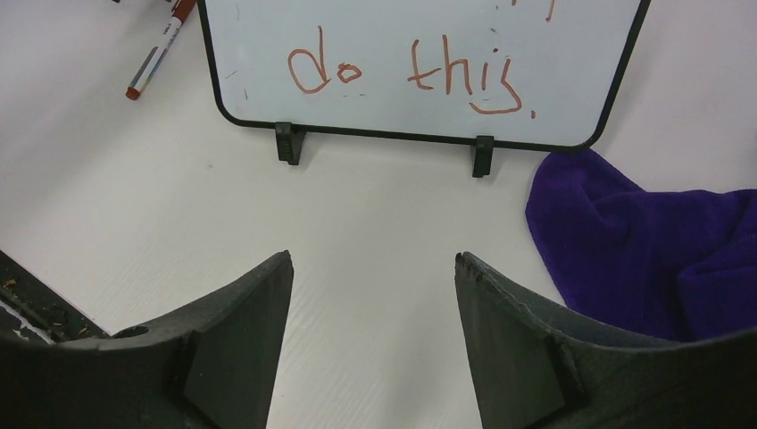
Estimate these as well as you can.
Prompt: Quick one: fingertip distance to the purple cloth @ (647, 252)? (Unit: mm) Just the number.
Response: 222

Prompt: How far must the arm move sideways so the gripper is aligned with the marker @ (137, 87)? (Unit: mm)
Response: 222 to the left

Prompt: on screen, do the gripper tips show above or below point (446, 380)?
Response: above

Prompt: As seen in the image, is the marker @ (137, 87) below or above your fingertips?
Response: above

